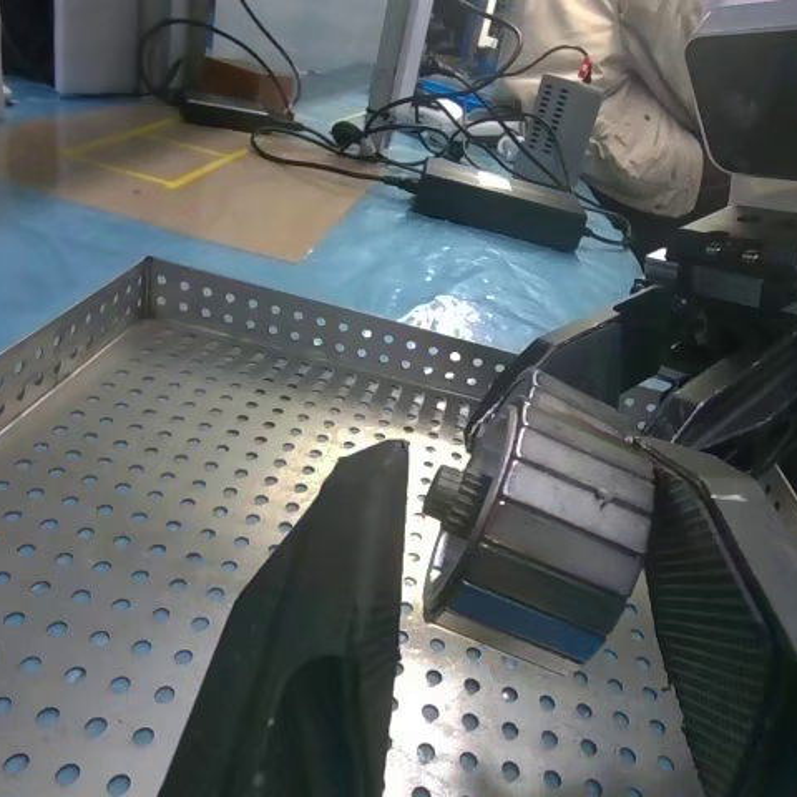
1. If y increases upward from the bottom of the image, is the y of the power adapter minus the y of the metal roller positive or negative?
positive
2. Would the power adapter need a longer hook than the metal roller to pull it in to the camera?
yes
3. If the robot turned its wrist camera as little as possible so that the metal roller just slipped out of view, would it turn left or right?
left
